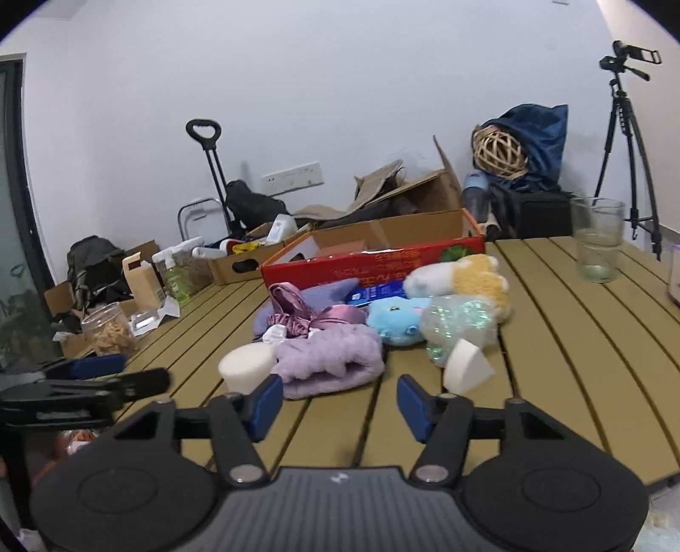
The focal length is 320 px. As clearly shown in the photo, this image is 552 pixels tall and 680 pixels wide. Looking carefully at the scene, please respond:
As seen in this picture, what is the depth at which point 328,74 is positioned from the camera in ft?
3.147

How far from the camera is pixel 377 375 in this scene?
10.71 inches

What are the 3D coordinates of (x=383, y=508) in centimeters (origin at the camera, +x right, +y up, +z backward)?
(0.7, -3.5, -4.7)

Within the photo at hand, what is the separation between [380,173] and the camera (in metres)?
0.850

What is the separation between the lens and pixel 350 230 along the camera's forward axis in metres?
0.643

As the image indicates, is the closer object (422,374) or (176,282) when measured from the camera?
(422,374)

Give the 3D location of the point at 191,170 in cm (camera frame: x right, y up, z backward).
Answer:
(-69.4, 63.4, -124.8)

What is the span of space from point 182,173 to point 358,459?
59.02 inches

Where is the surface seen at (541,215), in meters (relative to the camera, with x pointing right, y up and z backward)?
(0.513, 0.235, -0.668)

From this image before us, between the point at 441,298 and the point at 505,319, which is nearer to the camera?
the point at 441,298

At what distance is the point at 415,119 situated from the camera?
0.977m

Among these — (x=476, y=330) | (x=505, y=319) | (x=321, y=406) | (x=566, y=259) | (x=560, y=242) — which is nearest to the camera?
(x=476, y=330)

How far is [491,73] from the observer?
2.672 feet

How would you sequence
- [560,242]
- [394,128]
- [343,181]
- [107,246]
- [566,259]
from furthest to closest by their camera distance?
1. [107,246]
2. [343,181]
3. [394,128]
4. [560,242]
5. [566,259]

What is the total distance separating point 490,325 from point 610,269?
0.250 metres

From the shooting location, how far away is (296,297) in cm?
35.8

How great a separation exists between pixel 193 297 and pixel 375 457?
63.5 centimetres

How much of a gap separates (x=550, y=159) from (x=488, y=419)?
1.002 m

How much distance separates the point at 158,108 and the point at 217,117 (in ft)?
1.254

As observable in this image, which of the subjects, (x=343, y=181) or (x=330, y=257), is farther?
(x=343, y=181)

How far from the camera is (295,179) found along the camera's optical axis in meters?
1.186

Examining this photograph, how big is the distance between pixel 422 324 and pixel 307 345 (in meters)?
0.104

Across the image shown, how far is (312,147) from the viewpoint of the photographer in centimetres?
111.5
